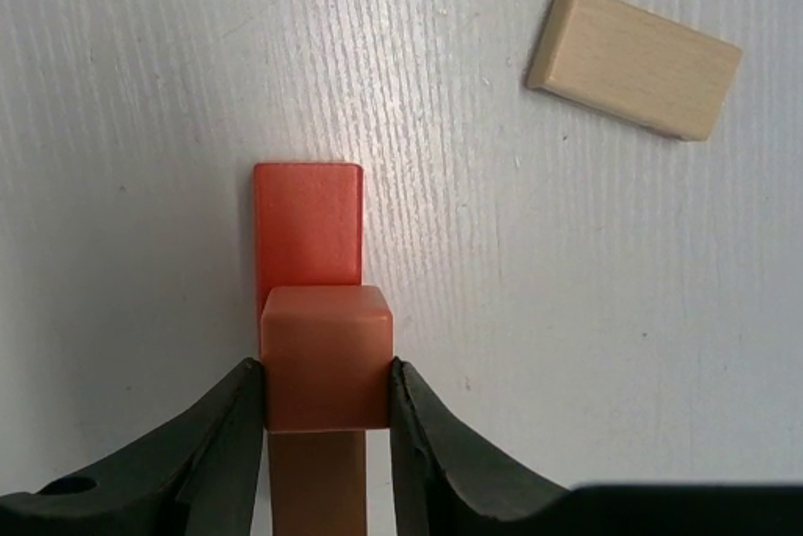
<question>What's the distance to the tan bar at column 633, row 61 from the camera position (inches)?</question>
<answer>The tan bar at column 633, row 61 sits about 7.3 inches away.</answer>
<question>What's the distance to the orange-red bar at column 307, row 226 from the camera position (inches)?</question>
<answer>The orange-red bar at column 307, row 226 sits about 6.7 inches away.</answer>
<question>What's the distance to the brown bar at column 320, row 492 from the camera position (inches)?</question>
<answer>The brown bar at column 320, row 492 sits about 7.4 inches away.</answer>
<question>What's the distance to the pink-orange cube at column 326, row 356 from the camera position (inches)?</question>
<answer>The pink-orange cube at column 326, row 356 sits about 5.6 inches away.</answer>
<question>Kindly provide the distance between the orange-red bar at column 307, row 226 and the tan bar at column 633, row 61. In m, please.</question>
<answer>About 0.112 metres, straight-line.</answer>
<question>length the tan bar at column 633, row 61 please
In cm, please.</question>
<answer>I'd say 6.2 centimetres.</answer>
